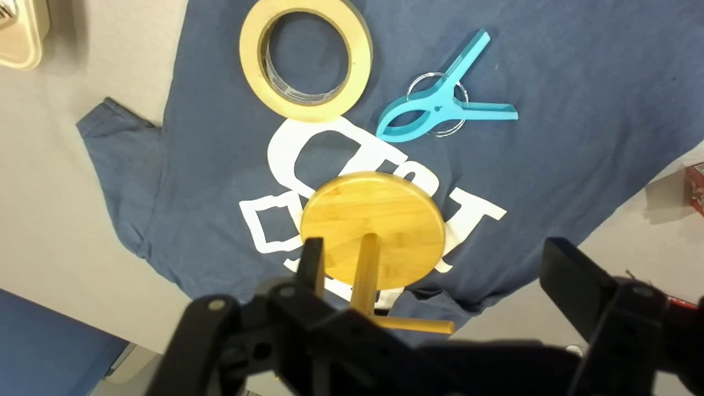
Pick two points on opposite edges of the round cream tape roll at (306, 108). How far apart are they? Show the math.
Real size ≈ 11.2 cm
Edge pixels: (241, 61), (371, 61)
Apparent size = 371 − 241 = 130 px
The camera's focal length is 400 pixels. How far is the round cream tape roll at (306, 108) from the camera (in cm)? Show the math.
Depth = focal length × real size ÷ apparent size = 400 × 11.2 ÷ 130 = 34.5 cm
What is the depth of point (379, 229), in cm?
44.0
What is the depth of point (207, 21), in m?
0.36
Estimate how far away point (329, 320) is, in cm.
9.5
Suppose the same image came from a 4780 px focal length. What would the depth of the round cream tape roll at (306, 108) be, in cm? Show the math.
Depth = focal length × real size ÷ apparent size = 4780 × 11.2 ÷ 130 = 411.8 cm
